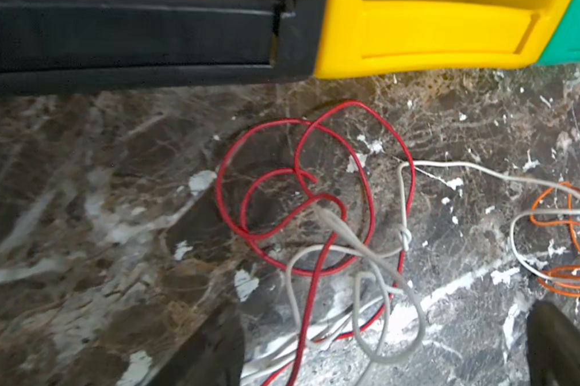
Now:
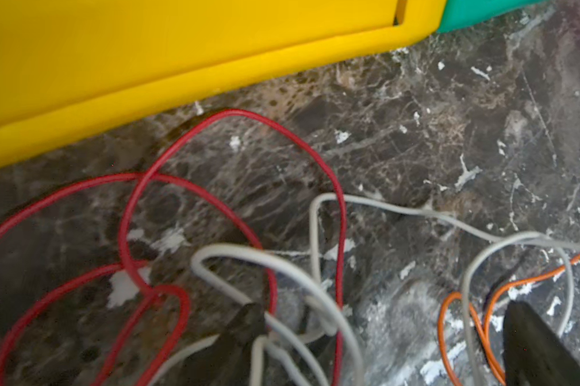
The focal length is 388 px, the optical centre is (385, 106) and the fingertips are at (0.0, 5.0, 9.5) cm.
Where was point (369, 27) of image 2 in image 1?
[503, 52]
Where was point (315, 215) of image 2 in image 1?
[444, 158]
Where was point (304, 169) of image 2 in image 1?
[441, 129]
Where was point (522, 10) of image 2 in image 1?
[576, 66]
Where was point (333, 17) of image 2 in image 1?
[490, 42]
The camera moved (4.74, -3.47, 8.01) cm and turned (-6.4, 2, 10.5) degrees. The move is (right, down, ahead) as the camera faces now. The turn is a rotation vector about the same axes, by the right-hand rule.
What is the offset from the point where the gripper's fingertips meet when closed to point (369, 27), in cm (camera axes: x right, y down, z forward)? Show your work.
In image 1: (503, 52)
Lens distortion: small
Without the rotation = (503, 52) rotated by (6.4, -2, -10.5) degrees = (475, -12)
Parallax in x = 475 - 369 = 106 px
Pixels from centre = 475 - 385 = 90 px
Depth = (focal length * move right - pixels from centre * move ahead) / parallax = (388 * 4.74 - 90 * 8.01) / 106 = (1839.12 - 720.9) / 106 = 1118.22 / 106 = 10.5 cm
Right of the camera ~ -0.4 cm
Down from the camera ~ -2.0 cm
From the fingertips = (right, down, depth) - fingertips = (-0.4, -2.0, 10.5) - (0.0, 5.0, 9.5) = (-0.4, -7.0, 1.0) cm
Is that point where the fingertips would close? no
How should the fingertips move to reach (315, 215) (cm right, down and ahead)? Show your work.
In image 1: (444, 158)
Lens distortion: small
Without the rotation = (444, 158) rotated by (6.4, -2, -10.5) degrees = (434, 104)
Parallax in x = 434 - 315 = 119 px
Pixels from centre = 434 - 385 = 49 px
Depth = (focal length * move right - pixels from centre * move ahead) / parallax = (388 * 4.74 - 49 * 8.01) / 119 = (1839.12 - 392.49) / 119 = 1446.63 / 119 = 12.2 cm
Right of the camera ~ -2.2 cm
Down from the camera ~ 3.2 cm
From the fingertips = (right, down, depth) - fingertips = (-2.2, 3.2, 12.2) - (0.0, 5.0, 9.5) = (-2.2, -1.8, 2.7) cm
Is that point where the fingertips would close? no
